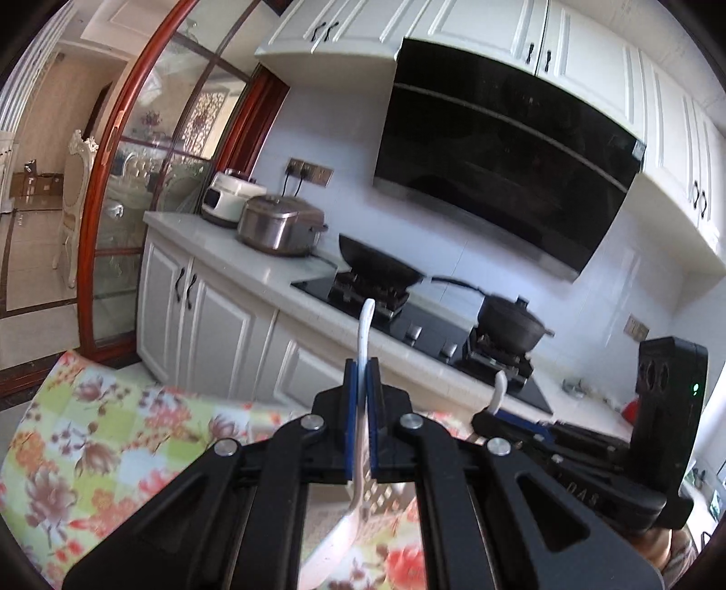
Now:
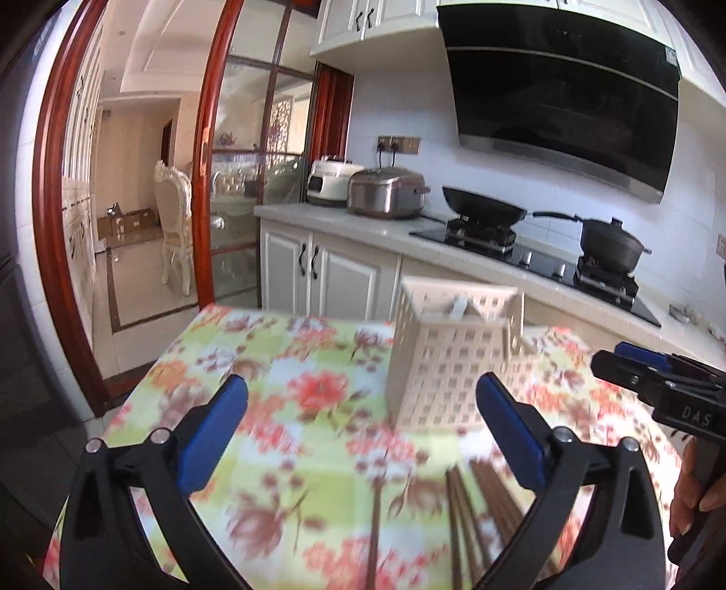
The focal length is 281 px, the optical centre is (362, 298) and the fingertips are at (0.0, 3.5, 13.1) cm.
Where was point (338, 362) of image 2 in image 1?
[189, 460]
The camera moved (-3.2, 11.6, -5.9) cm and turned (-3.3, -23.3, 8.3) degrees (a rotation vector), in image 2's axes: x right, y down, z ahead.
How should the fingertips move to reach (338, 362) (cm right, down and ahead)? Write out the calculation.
In image 1: (189, 460)
Lens distortion: too large to triangulate
Depth ≈ 38.5 cm
Right of the camera ≈ -3.3 cm
Down from the camera ≈ 9.0 cm
Offset = (right, down, depth) - fingertips = (-3.3, 9.0, 38.5) - (0.0, 3.5, 13.1) = (-3.3, 5.5, 25.4) cm
Is that point where the fingertips would close? no
